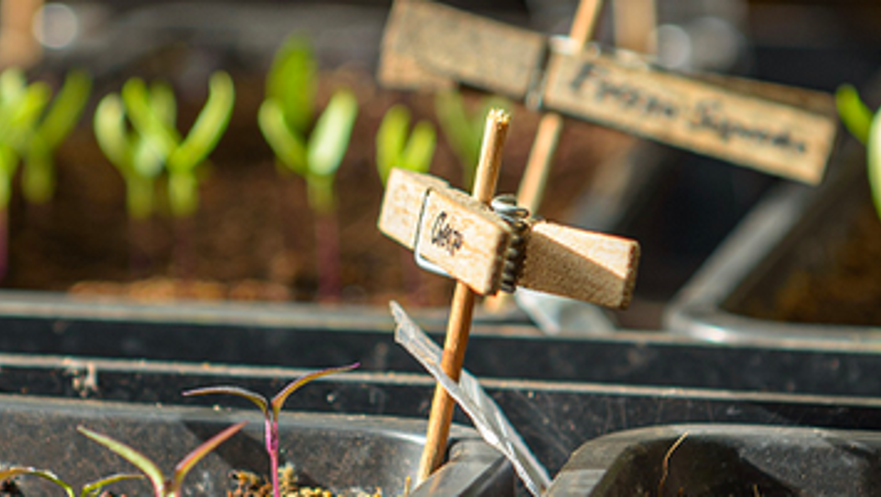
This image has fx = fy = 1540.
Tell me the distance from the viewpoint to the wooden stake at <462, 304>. ~7.0in
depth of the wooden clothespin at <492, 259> ~6.6in
